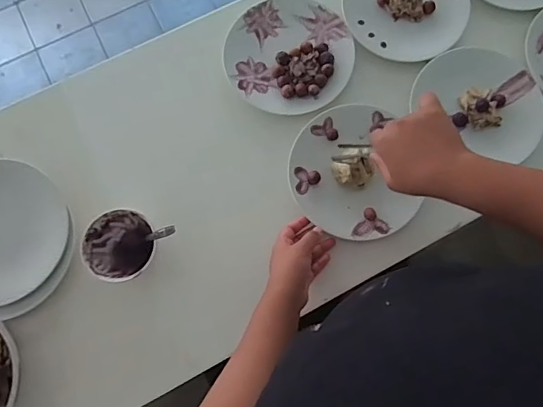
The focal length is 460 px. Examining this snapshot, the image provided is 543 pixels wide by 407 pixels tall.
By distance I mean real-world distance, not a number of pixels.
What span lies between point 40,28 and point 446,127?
1.804 metres

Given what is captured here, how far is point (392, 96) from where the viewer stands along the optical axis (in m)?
0.701

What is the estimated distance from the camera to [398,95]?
27.64 inches

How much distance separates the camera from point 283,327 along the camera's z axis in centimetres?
53.1

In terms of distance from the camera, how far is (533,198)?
39.6 centimetres

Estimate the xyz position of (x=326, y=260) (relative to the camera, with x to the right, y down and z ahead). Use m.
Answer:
(0.084, 0.082, 0.671)

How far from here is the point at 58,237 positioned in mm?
712

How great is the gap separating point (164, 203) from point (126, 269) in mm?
142

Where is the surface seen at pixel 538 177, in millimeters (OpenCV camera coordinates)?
(243, -24, 392)

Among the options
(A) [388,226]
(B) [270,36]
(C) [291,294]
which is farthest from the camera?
(B) [270,36]

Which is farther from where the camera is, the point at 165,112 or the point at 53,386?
the point at 165,112

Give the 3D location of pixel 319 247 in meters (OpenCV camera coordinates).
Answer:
(0.073, 0.063, 0.670)

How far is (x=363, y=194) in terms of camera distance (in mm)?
680

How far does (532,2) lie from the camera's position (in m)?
0.708

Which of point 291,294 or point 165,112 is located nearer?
point 291,294

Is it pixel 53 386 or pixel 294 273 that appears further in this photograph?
pixel 53 386

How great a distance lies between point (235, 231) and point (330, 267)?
231 mm

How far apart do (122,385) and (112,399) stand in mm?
24

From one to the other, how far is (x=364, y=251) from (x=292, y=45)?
35.4 centimetres

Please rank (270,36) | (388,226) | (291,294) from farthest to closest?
(270,36), (388,226), (291,294)

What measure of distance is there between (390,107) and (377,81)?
0.051 m

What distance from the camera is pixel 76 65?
1.729m

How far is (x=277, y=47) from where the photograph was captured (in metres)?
0.751
